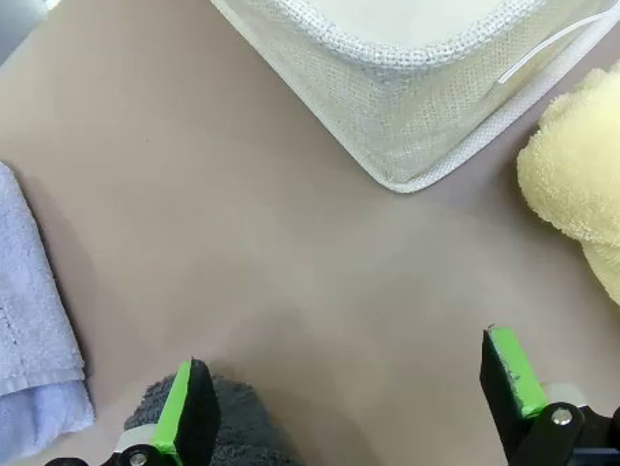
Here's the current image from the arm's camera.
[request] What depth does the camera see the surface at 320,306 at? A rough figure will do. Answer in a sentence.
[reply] Measured from the camera, the surface at 320,306 is 10 in away.
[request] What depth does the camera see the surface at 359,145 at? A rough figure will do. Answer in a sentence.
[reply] Measured from the camera, the surface at 359,145 is 9 in away.
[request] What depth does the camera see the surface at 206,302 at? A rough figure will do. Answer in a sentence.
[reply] Measured from the camera, the surface at 206,302 is 10 in away.
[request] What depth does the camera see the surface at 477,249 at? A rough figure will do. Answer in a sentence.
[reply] Measured from the camera, the surface at 477,249 is 9 in away.
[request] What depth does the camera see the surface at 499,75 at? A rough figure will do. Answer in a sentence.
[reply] Measured from the camera, the surface at 499,75 is 6 in away.
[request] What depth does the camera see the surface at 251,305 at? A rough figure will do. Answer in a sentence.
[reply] Measured from the camera, the surface at 251,305 is 10 in away.
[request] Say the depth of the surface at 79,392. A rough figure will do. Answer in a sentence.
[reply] In this image, the depth of the surface at 79,392 is roughly 10 in.
